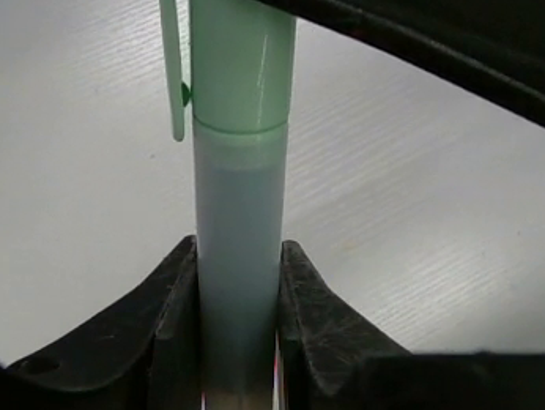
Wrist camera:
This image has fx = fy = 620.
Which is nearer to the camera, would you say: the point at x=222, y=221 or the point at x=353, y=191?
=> the point at x=222, y=221
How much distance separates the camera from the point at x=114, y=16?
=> 0.342 metres
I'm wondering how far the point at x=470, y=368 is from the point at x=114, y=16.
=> 0.344 metres
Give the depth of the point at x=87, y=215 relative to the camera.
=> 0.336 metres
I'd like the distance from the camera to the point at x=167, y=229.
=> 0.346 metres
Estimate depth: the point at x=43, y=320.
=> 0.329 metres
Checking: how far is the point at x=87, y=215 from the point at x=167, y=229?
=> 0.044 metres
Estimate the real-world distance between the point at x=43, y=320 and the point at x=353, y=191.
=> 0.189 metres
